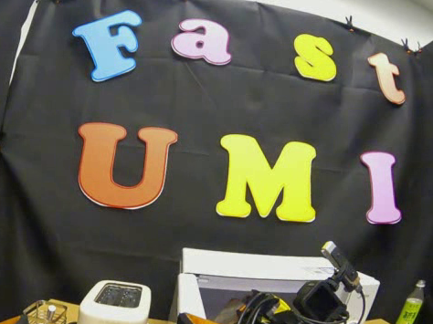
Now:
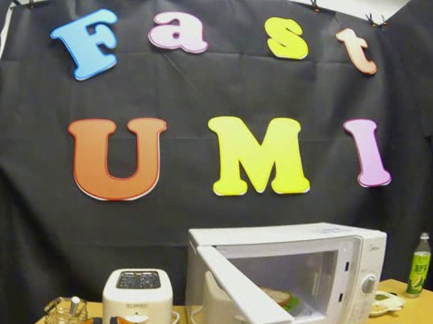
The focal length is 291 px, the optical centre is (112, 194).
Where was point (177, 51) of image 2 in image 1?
[199, 61]
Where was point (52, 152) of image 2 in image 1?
[60, 152]
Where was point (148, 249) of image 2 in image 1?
[143, 260]
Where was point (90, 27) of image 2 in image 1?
[113, 28]
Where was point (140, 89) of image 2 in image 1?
[156, 97]
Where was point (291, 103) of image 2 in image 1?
[310, 127]
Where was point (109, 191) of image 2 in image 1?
[111, 197]
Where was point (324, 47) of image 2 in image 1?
[354, 70]
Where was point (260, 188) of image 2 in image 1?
[264, 213]
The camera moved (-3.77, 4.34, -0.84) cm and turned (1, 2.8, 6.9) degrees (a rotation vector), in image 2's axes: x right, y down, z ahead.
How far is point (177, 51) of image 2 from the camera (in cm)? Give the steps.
Match in image 1: (199, 61)
Lens distortion: too large to triangulate
Estimated depth ≈ 92.6 cm
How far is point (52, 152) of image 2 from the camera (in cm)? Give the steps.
Match in image 1: (60, 152)
Lens distortion: too large to triangulate
Estimated depth ≈ 93.7 cm
